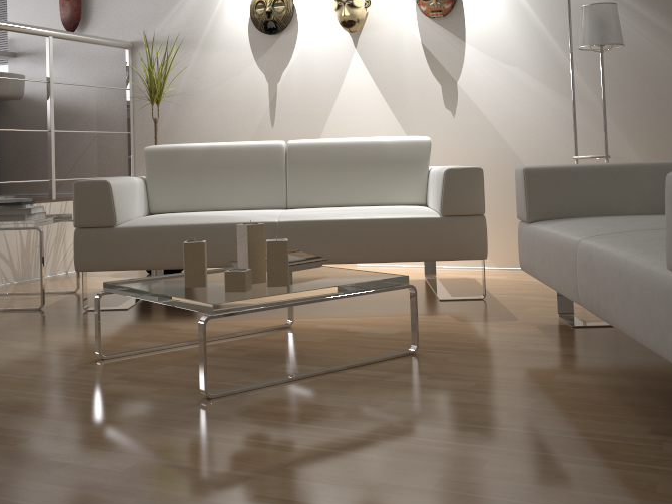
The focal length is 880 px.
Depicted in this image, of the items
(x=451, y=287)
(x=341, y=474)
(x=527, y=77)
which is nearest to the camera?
(x=341, y=474)

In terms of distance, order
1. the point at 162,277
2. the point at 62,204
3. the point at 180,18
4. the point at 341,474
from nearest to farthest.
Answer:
the point at 341,474, the point at 162,277, the point at 62,204, the point at 180,18

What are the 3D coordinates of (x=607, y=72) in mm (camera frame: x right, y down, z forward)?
(1427, -939, 4557)

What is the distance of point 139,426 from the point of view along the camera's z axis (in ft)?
7.18

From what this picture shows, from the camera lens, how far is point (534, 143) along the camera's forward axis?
477 cm

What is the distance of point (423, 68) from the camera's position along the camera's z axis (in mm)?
4994

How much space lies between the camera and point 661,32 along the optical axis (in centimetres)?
442

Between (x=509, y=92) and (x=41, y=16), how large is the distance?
3529mm

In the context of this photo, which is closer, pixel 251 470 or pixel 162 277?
pixel 251 470

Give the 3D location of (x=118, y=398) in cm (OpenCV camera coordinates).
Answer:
(-59, 39, 245)

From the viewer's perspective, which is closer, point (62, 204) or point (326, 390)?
point (326, 390)

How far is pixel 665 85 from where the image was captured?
4.45 m

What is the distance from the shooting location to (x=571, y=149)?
4.69 meters

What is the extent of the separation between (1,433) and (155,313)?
167cm

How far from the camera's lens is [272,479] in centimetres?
181

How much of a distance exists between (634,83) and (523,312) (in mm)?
1654

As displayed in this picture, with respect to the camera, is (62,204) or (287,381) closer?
(287,381)

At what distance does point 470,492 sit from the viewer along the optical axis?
1.71m

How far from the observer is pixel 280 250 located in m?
2.68

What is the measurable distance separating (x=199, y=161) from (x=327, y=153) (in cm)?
65

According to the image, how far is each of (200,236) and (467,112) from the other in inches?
74.4

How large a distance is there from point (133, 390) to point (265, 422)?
0.53 metres

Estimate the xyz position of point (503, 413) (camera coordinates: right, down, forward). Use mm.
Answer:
(402, 382, 2208)
